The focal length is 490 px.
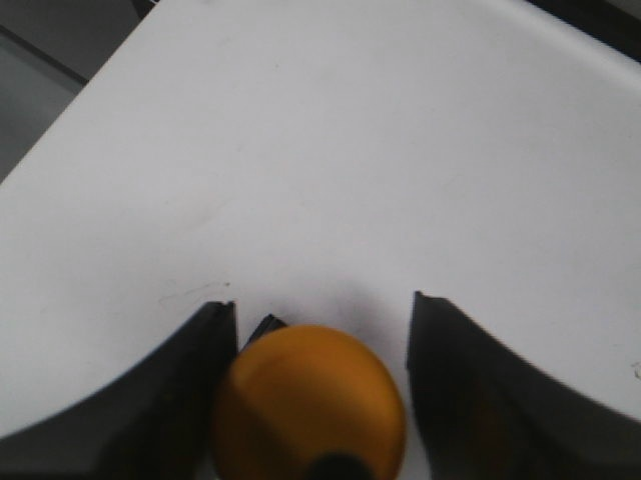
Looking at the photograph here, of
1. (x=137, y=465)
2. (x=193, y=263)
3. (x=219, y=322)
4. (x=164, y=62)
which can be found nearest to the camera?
(x=137, y=465)

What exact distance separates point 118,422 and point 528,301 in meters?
0.155

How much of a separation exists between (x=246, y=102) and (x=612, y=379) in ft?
0.563

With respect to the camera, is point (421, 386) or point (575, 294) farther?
point (575, 294)

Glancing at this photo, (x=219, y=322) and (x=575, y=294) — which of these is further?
(x=575, y=294)

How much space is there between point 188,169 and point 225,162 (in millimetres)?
14

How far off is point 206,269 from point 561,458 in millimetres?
138

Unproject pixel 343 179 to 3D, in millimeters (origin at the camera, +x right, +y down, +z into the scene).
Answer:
(8, -15, 192)

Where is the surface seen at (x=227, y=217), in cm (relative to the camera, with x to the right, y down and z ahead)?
(-3.5, 0.0, 18.5)

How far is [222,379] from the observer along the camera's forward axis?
10.5cm

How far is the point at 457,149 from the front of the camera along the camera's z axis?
0.198 m

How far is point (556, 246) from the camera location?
0.622 ft

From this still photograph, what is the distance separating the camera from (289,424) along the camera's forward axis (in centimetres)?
9.4

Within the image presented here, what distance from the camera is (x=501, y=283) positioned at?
184mm

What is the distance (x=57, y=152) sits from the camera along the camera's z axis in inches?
7.40

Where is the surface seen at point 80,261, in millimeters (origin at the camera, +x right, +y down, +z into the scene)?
(-86, 16, 177)

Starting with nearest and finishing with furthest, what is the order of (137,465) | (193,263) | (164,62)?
1. (137,465)
2. (193,263)
3. (164,62)

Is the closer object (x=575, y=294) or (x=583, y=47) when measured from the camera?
(x=575, y=294)

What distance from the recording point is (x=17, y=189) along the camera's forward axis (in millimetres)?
183

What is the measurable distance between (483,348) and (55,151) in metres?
0.169

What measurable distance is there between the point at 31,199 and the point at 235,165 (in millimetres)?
75

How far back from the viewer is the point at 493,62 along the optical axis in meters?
0.209

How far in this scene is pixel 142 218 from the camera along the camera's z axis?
0.183 meters
